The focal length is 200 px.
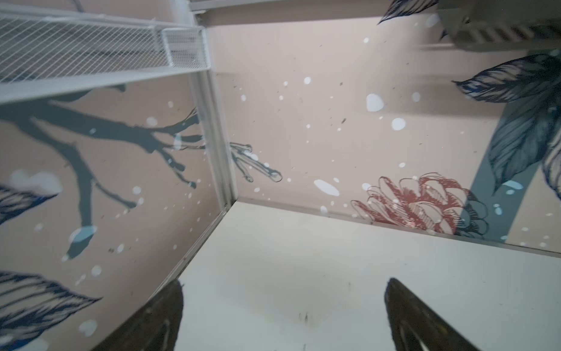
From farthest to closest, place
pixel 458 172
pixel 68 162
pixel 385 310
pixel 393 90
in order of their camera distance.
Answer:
pixel 458 172 > pixel 393 90 > pixel 385 310 > pixel 68 162

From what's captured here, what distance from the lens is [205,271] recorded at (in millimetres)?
381

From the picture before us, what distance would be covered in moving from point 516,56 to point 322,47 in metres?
0.292

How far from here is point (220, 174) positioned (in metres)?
0.540

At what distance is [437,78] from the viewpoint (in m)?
0.342

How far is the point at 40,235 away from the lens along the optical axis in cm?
24.3

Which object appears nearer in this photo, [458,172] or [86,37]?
[86,37]

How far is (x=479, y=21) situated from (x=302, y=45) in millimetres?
267

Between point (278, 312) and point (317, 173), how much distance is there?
0.912 ft

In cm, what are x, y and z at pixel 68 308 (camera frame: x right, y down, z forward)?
(-28.3, 16.5, 27.8)

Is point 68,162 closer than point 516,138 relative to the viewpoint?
Yes

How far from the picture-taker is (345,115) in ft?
1.348

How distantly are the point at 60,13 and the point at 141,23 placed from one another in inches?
3.42

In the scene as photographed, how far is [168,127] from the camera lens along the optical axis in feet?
1.289

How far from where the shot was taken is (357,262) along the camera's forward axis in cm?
38.0

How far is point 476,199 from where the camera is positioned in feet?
1.329

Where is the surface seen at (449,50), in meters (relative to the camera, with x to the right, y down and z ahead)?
(0.271, -0.187, 0.322)

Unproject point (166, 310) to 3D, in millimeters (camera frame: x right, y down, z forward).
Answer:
(-46, 51, 84)

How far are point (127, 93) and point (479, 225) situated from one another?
696mm

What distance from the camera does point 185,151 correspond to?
0.441m

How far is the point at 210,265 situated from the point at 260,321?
0.139 metres

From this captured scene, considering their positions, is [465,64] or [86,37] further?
[465,64]

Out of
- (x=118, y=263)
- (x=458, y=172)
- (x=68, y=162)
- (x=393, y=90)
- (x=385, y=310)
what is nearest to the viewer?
(x=68, y=162)
